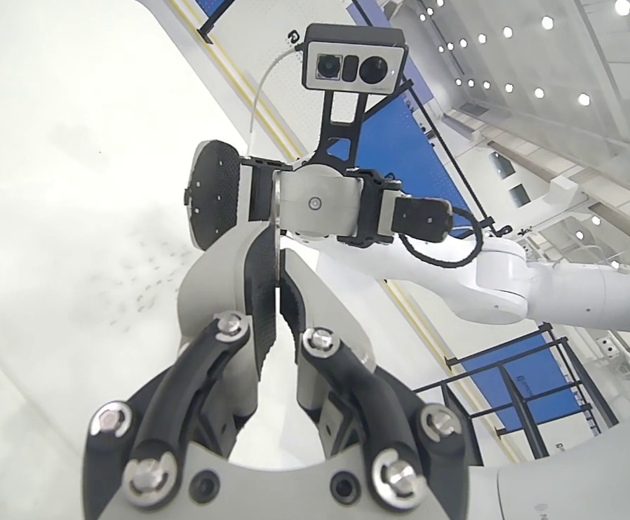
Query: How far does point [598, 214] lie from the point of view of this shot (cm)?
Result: about 548.4 cm
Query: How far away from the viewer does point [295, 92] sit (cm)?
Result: about 311.3 cm
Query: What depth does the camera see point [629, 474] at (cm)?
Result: about 33.9 cm
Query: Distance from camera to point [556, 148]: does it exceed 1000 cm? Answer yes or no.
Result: no
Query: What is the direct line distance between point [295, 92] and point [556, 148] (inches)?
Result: about 206.7 in
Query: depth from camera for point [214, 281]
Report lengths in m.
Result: about 0.099 m
